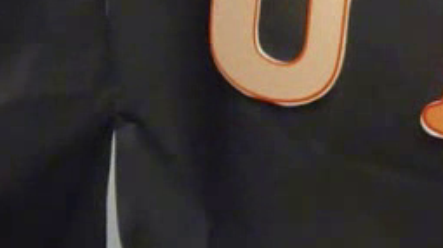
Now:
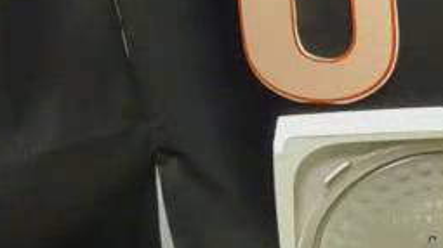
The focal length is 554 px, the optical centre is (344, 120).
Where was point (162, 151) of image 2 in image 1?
[121, 116]
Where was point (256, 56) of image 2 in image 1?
[218, 47]
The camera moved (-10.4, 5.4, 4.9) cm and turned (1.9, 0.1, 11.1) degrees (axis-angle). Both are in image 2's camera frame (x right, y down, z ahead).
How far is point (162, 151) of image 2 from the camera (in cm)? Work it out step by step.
Same point in image 1: (121, 116)
Lens distortion: too large to triangulate
Depth by eye ≈ 110.3 cm
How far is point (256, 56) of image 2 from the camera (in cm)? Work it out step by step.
Same point in image 1: (218, 47)
Lens distortion: too large to triangulate
Depth by eye ≈ 96.3 cm
